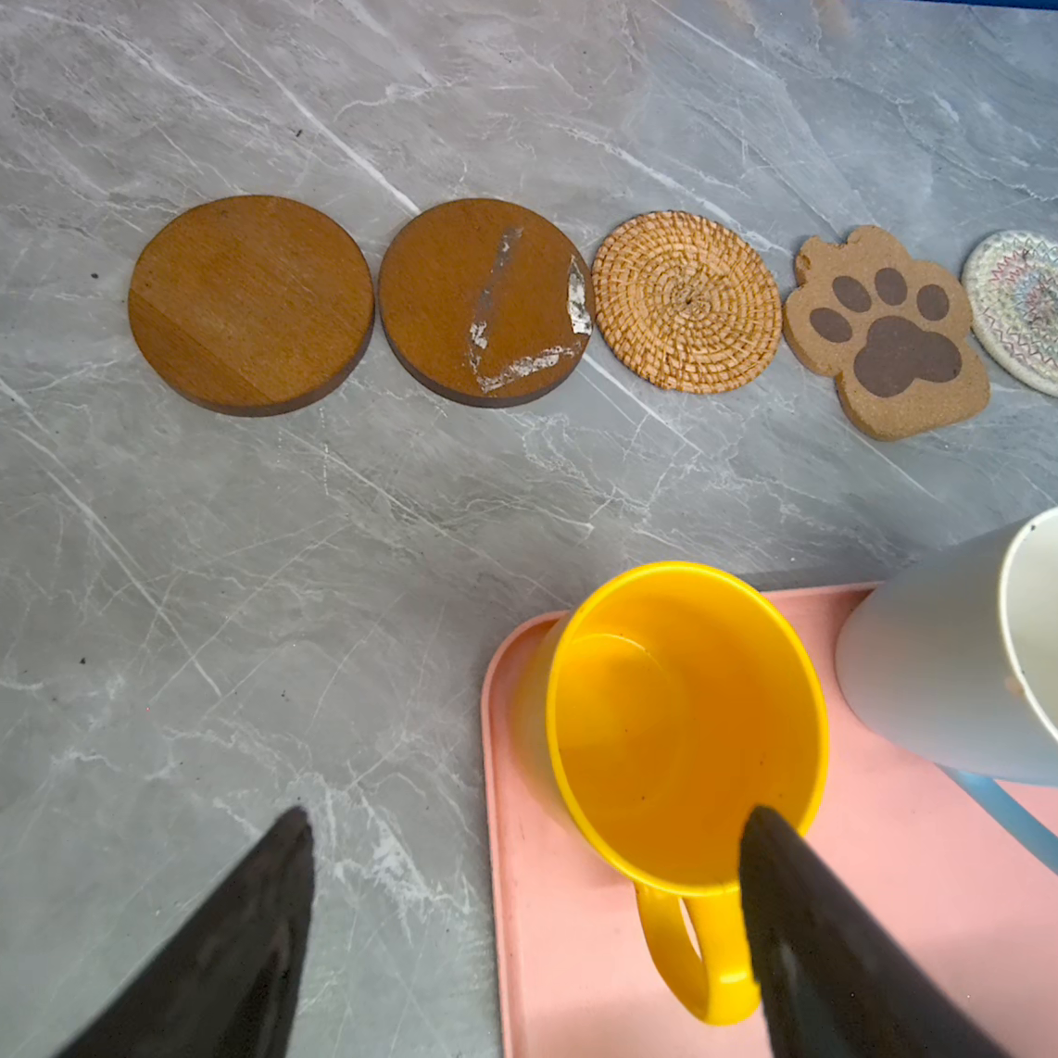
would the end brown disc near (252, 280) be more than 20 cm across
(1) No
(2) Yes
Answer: 1
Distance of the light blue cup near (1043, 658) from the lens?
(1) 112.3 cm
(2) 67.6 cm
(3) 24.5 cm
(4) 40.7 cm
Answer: 3
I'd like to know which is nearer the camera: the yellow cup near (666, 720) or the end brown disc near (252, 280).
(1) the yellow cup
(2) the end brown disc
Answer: 1
